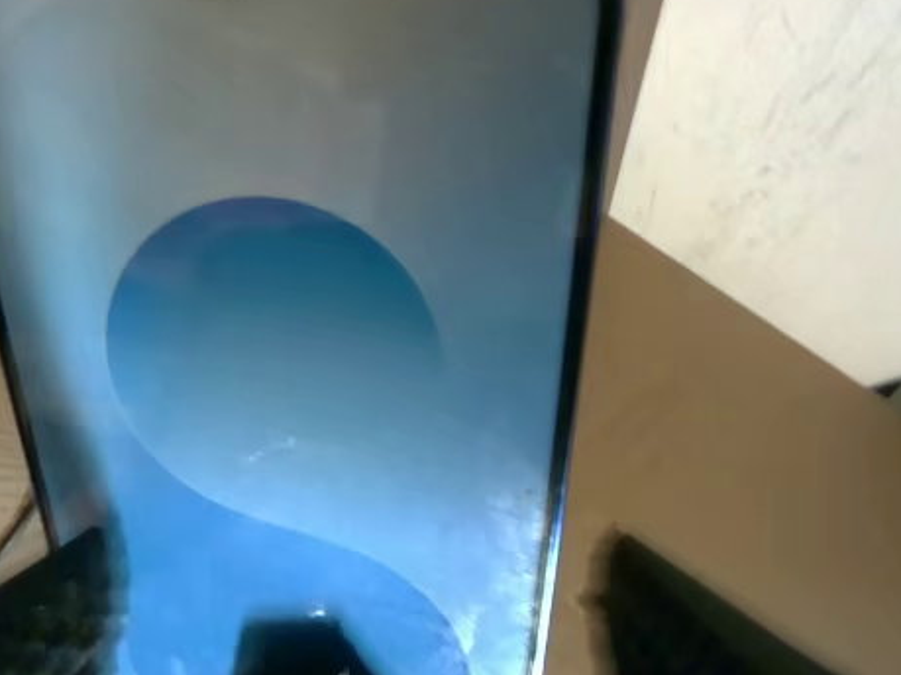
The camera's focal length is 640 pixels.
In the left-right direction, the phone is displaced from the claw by 0.9cm to the left.
